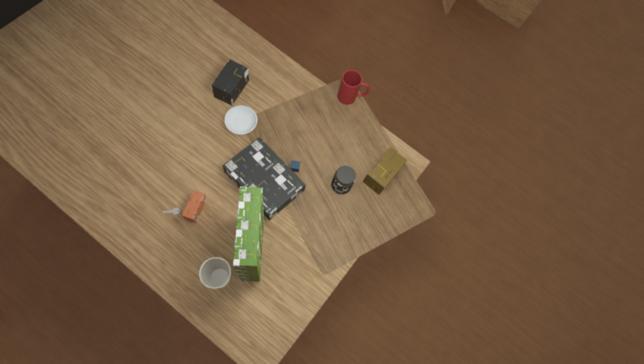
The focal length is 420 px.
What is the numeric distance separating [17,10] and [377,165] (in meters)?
1.331

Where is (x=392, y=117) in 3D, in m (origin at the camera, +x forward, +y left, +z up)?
(2.303, -0.389, 0.355)

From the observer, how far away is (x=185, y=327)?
1.818 meters

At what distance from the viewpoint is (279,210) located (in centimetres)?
128.2

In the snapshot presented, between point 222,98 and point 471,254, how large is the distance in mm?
1434

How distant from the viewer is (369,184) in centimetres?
135.3

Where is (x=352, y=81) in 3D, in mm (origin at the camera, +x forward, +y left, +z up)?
(1439, -106, 348)

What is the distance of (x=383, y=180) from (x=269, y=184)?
14.05 inches

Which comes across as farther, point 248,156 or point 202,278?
point 248,156

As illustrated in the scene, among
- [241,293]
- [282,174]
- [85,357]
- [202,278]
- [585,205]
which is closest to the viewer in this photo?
[202,278]

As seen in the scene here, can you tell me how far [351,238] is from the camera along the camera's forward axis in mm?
1304

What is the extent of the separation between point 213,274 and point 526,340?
1.567 metres

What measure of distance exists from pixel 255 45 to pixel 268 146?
1.438 feet

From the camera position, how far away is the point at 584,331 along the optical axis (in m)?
2.017

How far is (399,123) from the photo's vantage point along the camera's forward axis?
90.33 inches

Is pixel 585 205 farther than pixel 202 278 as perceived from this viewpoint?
Yes

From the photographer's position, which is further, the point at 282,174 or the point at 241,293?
the point at 282,174

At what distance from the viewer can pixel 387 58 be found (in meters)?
2.437

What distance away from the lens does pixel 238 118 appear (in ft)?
4.581

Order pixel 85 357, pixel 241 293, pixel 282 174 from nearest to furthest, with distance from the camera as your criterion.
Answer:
pixel 241 293 → pixel 282 174 → pixel 85 357

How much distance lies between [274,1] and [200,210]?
66.29 inches

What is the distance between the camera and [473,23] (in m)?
2.605

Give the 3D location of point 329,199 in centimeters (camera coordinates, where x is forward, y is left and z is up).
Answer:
(134.0, -2.3, -5.5)
